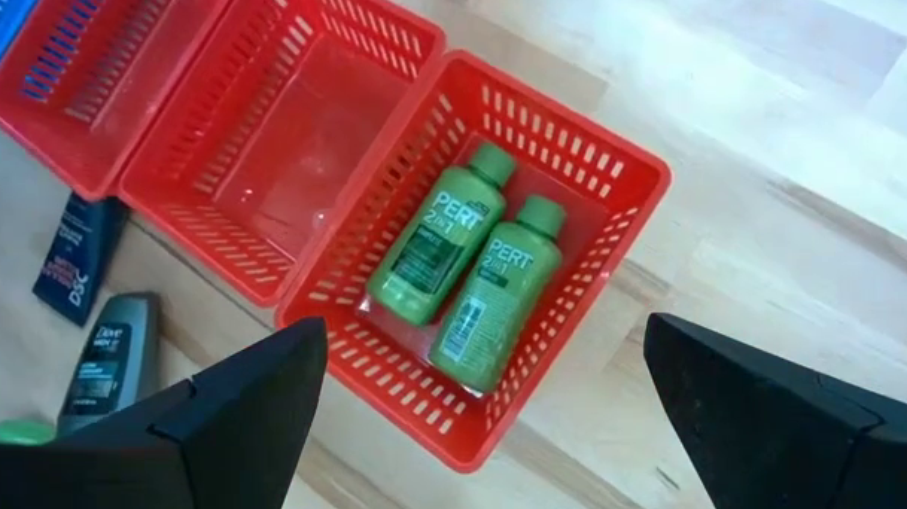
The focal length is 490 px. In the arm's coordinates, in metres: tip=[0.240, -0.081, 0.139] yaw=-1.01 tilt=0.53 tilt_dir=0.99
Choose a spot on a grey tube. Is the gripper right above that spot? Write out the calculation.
Grey tube: pixel (113, 359)
Spot straight below the gripper: (538, 331)
Offset right in the image ≈ -0.232 m
Offset up in the image ≈ -0.017 m
Image right, in the arm's axes = (cos(yaw), sin(yaw)) = (cos(-1.01), sin(-1.01)) = (0.532, -0.847)
Image up, in the arm's axes = (-sin(yaw), cos(yaw)) = (0.847, 0.532)
Move = offset right × image right + offset up × image up = -0.232 × (0.532, -0.847) + (-0.017) × (0.847, 0.532) = (-0.138, 0.187) m
Target = tip + move = (0.240, -0.081) + (-0.138, 0.187) = (0.102, 0.106) m
Distance to move = √((-0.138)² + 0.187²) = 0.232 m
Lined up (within 0.02 m)? 0.232 ≥ 0.02, so no
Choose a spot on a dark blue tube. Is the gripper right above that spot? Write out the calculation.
Dark blue tube: pixel (75, 253)
Spot straight below the gripper: (538, 331)
Offset right in the image ≈ -0.280 m
Offset up in the image ≈ 0.045 m
Image right, in the arm's axes = (cos(yaw), sin(yaw)) = (cos(-1.01), sin(-1.01)) = (0.532, -0.847)
Image up, in the arm's axes = (-sin(yaw), cos(yaw)) = (0.847, 0.532)
Move = offset right × image right + offset up × image up = -0.280 × (0.532, -0.847) + 0.045 × (0.847, 0.532) = (-0.111, 0.261) m
Target = tip + move = (0.240, -0.081) + (-0.111, 0.261) = (0.129, 0.180) m
Distance to move = √((-0.111)² + 0.261²) = 0.284 m
Lined up (within 0.02 m)? 0.284 ≥ 0.02, so no
